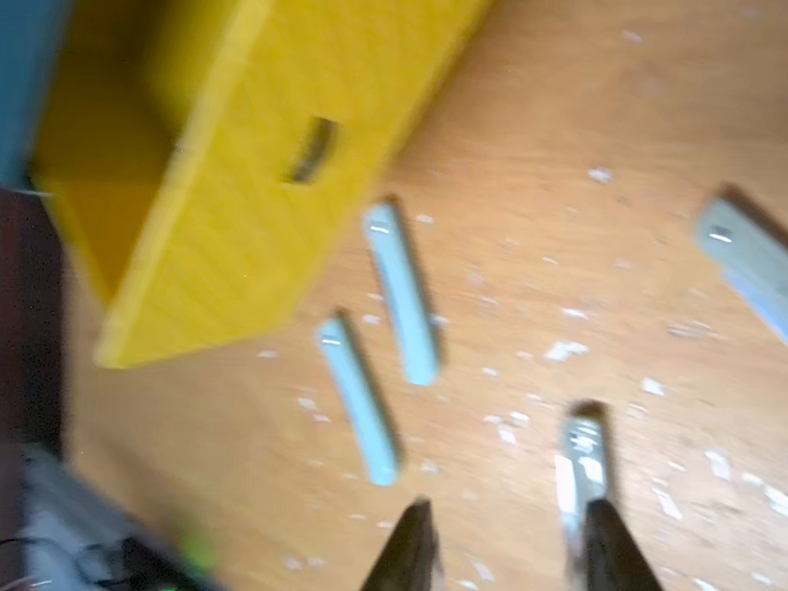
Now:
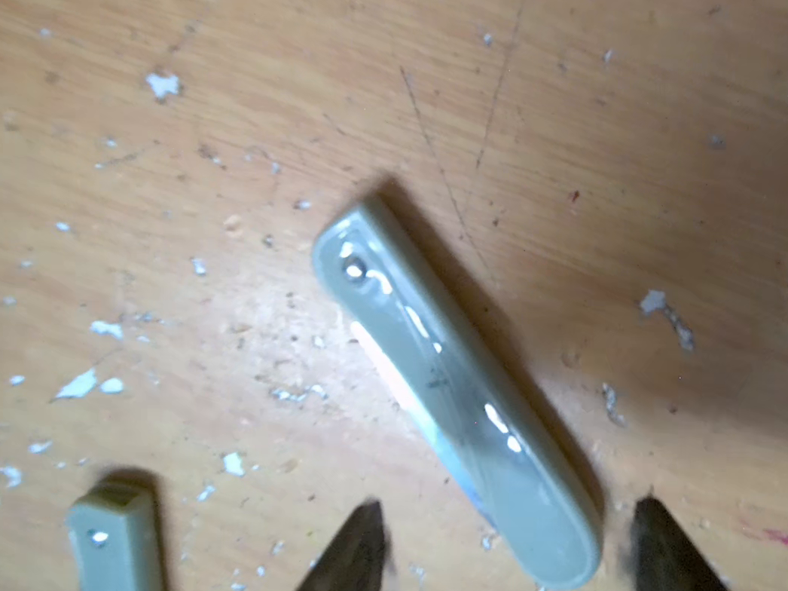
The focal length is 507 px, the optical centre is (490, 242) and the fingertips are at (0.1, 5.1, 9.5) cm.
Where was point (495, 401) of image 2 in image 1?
out of view
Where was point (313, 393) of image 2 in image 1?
[700, 328]
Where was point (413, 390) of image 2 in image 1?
[768, 302]
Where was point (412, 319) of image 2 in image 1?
[758, 254]
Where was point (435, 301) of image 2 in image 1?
[772, 240]
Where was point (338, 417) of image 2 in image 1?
[719, 341]
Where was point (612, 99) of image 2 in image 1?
out of view
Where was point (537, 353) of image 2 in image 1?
out of view
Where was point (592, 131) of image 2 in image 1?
out of view
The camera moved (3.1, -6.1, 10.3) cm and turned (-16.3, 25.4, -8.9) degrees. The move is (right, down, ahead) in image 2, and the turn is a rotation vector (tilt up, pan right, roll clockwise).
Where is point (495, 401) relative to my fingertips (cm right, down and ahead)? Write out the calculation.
Match in image 1: out of view, so can't triangulate
Estimated depth ≈ 11.2 cm
Right of the camera ≈ 0.1 cm
Down from the camera ≈ 3.3 cm
Offset = (right, down, depth) − fingertips = (0.1, 3.3, 11.2) − (0.1, 5.1, 9.5) = (0.0, -1.8, 1.7) cm
Between the fingers? no
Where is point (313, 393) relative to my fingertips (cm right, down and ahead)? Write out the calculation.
Match in image 1: (700, 328)
Lens distortion: small
Without the rotation = (700, 328) rotated by (16.3, -25.4, 8.9) degrees = (459, 192)
Disparity in y = 192 − 393 = -201 px
Pixels from centre = 192 − 242 = -50 px
Depth = (focal length × move down − pixels from centre × move ahead) ÷ disparity = (507 × (-6.1) − (-50) × 10.3) ÷ (-201) = (-3092.7 − (-515)) ÷ (-201) = -2577.7 ÷ (-201) = 12.8 cm
Right of the camera ≈ -4.5 cm
Down from the camera ≈ 3.6 cm
Offset = (right, down, depth) − fingertips = (-4.5, 3.6, 12.8) − (0.1, 5.1, 9.5) = (-4.6, -1.5, 3.3) cm
Between the fingers? no
